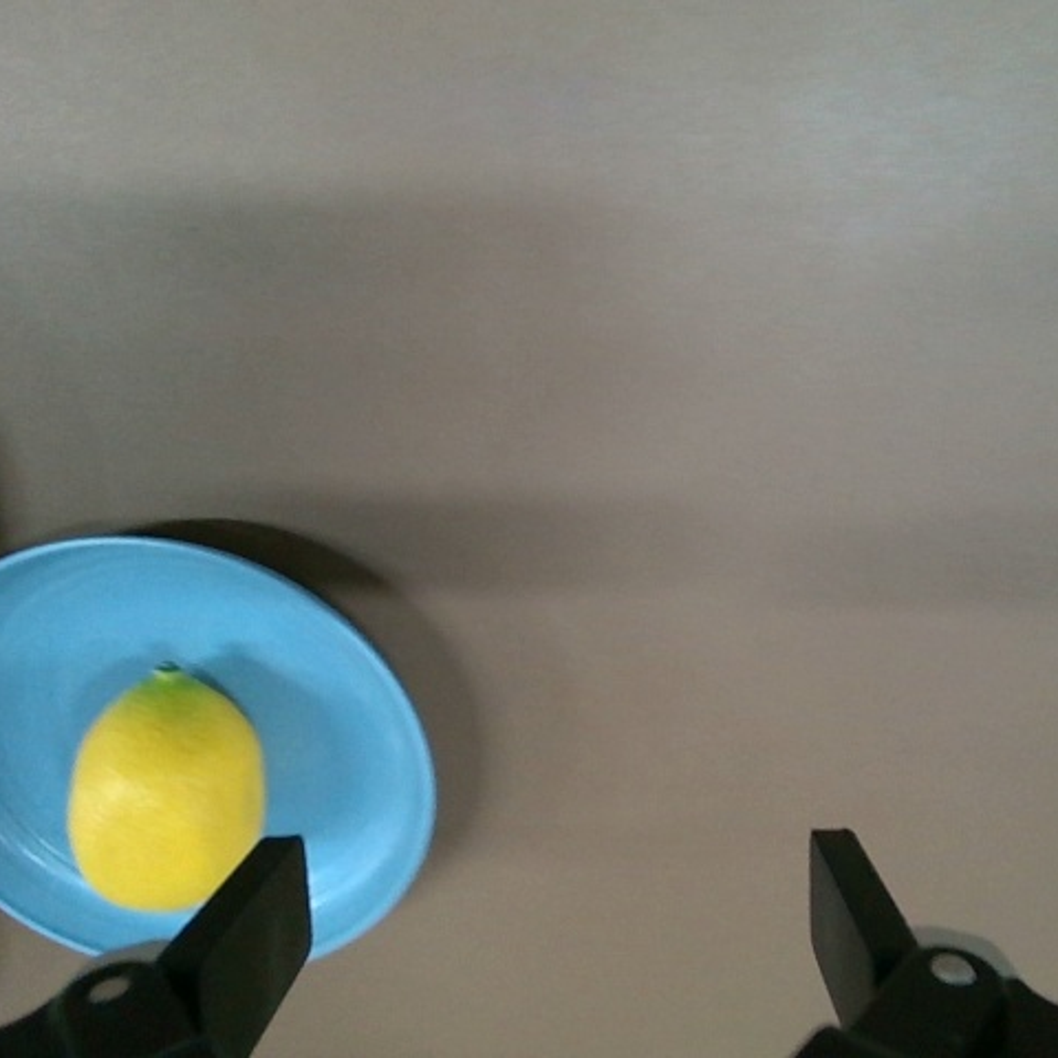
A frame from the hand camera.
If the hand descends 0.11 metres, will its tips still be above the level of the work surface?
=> Yes
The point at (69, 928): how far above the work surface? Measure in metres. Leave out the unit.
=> 0.022
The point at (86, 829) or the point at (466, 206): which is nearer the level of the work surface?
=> point at (466, 206)
